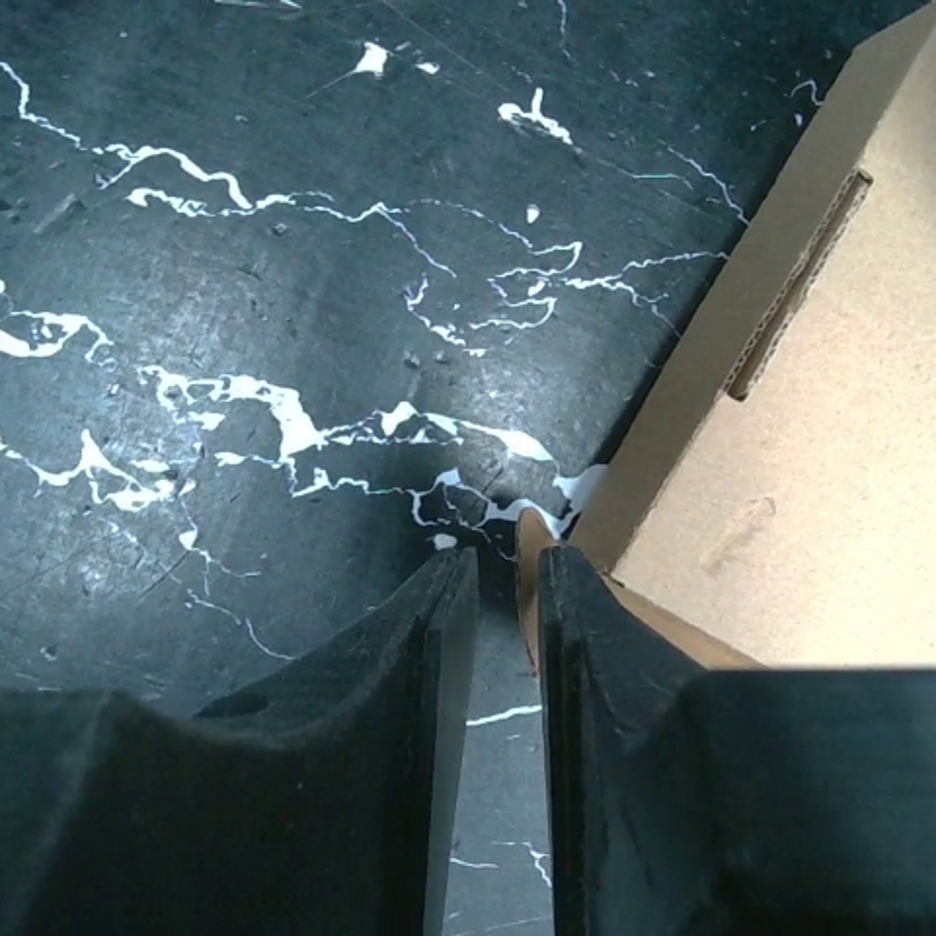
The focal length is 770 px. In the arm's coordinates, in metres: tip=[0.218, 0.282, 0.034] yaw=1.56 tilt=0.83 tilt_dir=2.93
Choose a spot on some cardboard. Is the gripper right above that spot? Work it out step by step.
Cardboard: at (890, 459)
Where the gripper would land: (485, 545)
Error right in the picture: about 0.075 m
Error up in the picture: about 0.021 m
Picture right, in the arm's axes = (cos(yaw), sin(yaw)) = (cos(1.56), sin(1.56)) = (0.011, 1.000)
Picture up, in the arm's axes = (-sin(yaw), cos(yaw)) = (-1.000, 0.011)
Move = error right * picture right + error up * picture up = 0.075 * (0.011, 1.000) + 0.021 * (-1.000, 0.011) = (-0.020, 0.075) m
Goal = tip + move = (0.218, 0.282) + (-0.020, 0.075) = (0.198, 0.357) m
Distance to move = sqrt((-0.020)^2 + 0.075^2) = 0.078 m
Lined up (within 0.02 m)? 0.078 >= 0.02, so no
